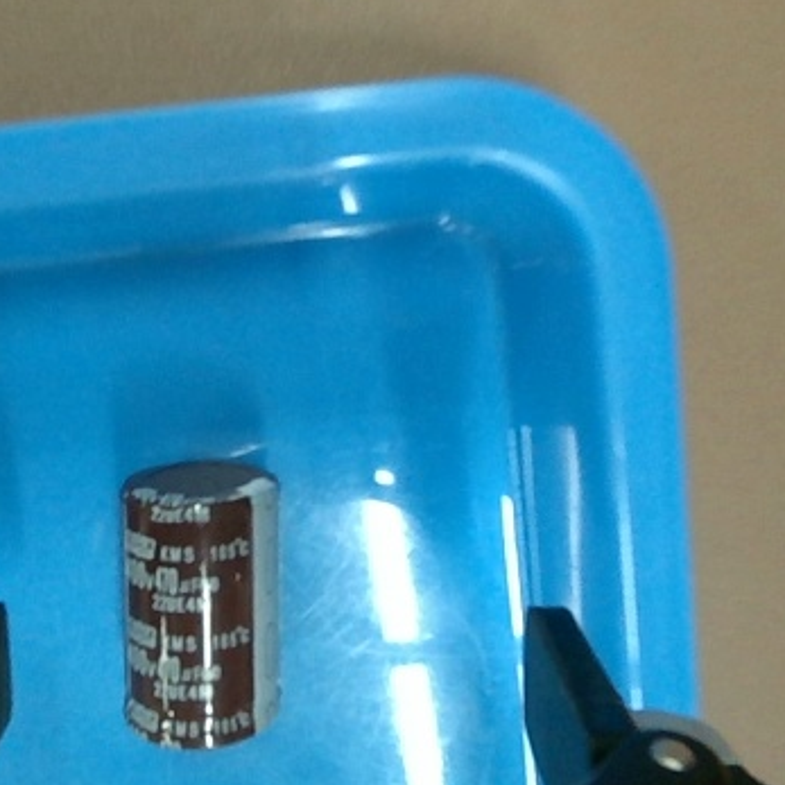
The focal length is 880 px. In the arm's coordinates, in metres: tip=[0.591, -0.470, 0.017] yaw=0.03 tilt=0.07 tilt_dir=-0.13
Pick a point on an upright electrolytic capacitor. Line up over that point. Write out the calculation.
Upright electrolytic capacitor: at (200, 605)
Going straight down, the gripper lands at: (266, 655)
Error right in the image: about -0.012 m
Error up in the image: about 0.015 m
Image right, in the arm's axes = (cos(yaw), sin(yaw)) = (cos(0.03), sin(0.03)) = (1.000, 0.030)
Image up, in the arm's axes = (-sin(yaw), cos(yaw)) = (-0.030, 1.000)
Move = error right * image right + error up * image up = -0.012 * (1.000, 0.030) + 0.015 * (-0.030, 1.000) = (-0.012, 0.015) m
Target = tip + move = (0.591, -0.470) + (-0.012, 0.015) = (0.579, -0.455) m
Distance to move = sqrt((-0.012)^2 + 0.015^2) = 0.019 m
Lined up before moving (within 0.02 m)? 0.019 < 0.02, so yes
